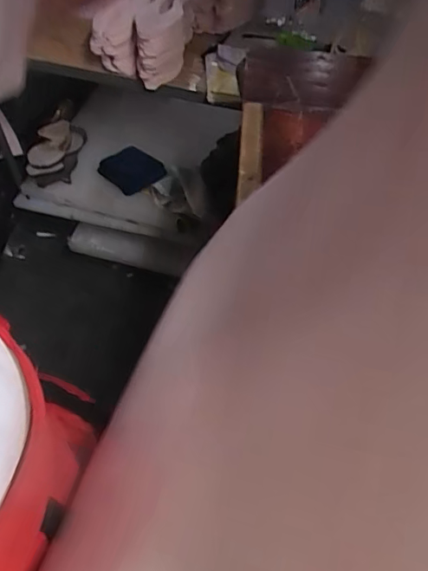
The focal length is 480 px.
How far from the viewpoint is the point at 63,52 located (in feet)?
3.700

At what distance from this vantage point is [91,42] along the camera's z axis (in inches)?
42.18

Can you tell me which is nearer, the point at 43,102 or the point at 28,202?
the point at 28,202

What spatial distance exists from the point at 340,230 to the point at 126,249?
1.031 metres

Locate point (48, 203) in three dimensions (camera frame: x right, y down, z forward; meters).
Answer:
(-0.487, -0.243, 1.433)

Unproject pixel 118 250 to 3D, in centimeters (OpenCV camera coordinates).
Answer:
(-29.9, -10.9, 152.0)

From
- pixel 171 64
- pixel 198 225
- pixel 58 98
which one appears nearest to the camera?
pixel 171 64

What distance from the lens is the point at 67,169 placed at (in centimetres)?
142.2

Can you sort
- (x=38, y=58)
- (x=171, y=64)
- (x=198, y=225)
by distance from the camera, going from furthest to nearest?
1. (x=198, y=225)
2. (x=38, y=58)
3. (x=171, y=64)

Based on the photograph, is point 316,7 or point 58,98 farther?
point 58,98

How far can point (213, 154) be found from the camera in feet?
4.033

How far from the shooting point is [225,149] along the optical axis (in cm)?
118.9

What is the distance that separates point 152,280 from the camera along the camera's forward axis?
1598 millimetres

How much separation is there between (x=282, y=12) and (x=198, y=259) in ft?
3.238

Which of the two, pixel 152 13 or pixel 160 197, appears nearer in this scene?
pixel 152 13

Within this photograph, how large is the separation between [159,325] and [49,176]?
0.973 meters

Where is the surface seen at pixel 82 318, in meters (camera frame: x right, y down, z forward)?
(-0.462, 0.115, 1.724)

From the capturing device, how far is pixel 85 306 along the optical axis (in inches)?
67.29

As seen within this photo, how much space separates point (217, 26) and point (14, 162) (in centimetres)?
68.8

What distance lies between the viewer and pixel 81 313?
5.635ft

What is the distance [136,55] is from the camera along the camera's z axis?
1.055m

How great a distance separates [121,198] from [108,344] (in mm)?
560

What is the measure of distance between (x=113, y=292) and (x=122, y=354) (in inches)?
9.20
